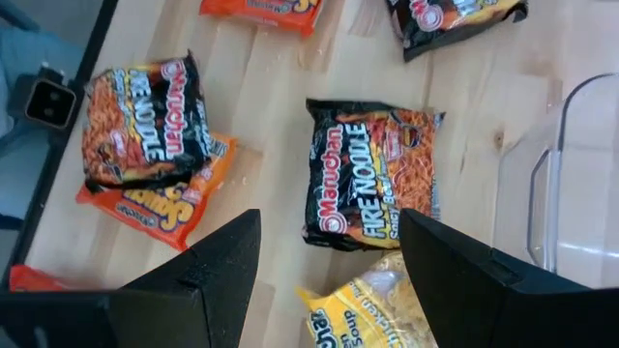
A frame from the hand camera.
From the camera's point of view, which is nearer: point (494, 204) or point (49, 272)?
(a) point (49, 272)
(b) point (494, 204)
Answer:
b
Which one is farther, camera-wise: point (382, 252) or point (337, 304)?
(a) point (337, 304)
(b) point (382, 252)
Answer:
b
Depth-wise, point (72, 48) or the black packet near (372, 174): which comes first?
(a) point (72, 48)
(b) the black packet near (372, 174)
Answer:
b
